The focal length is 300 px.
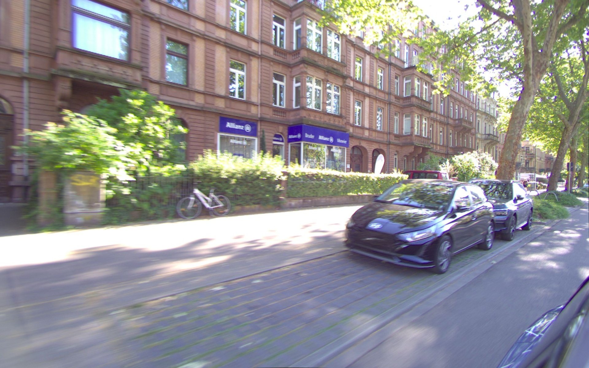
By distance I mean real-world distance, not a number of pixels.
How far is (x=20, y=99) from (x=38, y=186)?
649 cm

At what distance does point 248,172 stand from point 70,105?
7.85 m

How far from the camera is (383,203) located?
5.80 metres

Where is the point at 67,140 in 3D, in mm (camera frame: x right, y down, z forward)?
(-5259, -902, 7163)

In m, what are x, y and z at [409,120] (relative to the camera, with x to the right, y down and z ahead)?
(12.02, -5.88, 30.85)

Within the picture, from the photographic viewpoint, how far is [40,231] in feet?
22.2

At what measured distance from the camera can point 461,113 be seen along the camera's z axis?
42.4m

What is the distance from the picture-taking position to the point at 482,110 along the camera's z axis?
4889 cm

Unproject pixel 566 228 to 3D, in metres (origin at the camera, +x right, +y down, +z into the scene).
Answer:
(8.96, 1.48, 9.89)

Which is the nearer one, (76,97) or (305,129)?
(76,97)

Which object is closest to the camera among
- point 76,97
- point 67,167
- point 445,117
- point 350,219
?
point 350,219

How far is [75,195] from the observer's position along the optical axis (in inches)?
287

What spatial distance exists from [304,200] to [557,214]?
10.2 metres

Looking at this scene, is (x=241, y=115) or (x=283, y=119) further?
(x=283, y=119)

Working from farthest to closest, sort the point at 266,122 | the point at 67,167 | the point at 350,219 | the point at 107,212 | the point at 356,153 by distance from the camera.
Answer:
the point at 356,153, the point at 266,122, the point at 107,212, the point at 67,167, the point at 350,219

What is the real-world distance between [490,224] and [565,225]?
650 centimetres

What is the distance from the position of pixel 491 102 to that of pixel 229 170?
57636 mm

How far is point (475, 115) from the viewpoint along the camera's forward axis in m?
47.1

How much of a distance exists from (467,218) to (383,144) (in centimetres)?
2425

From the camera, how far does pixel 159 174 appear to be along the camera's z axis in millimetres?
9662

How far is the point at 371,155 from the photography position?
27.6 meters

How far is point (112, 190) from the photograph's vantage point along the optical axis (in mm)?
8072

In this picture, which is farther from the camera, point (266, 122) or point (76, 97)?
point (266, 122)
